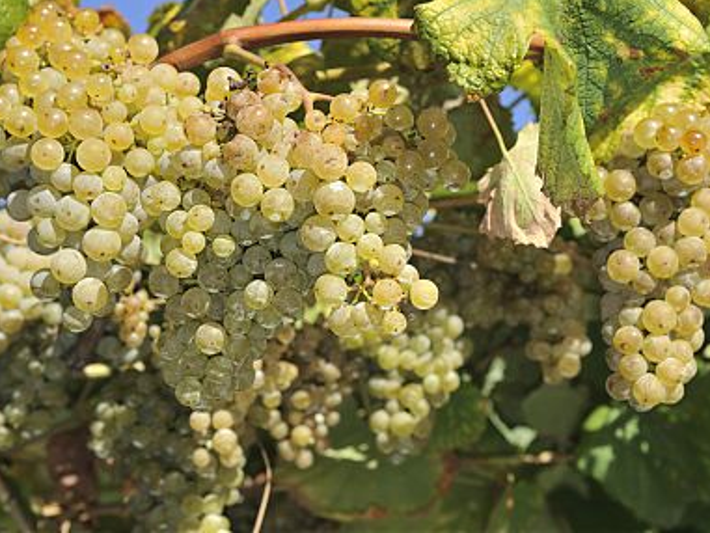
**Question:** Next, the distance between the grape bunch at x=205, y=194 and the grape leaf at x=576, y=30.
**Answer:** 6.4 inches

**Question:** The grape leaf at x=576, y=30 — depth?
**Answer:** 24.9 inches

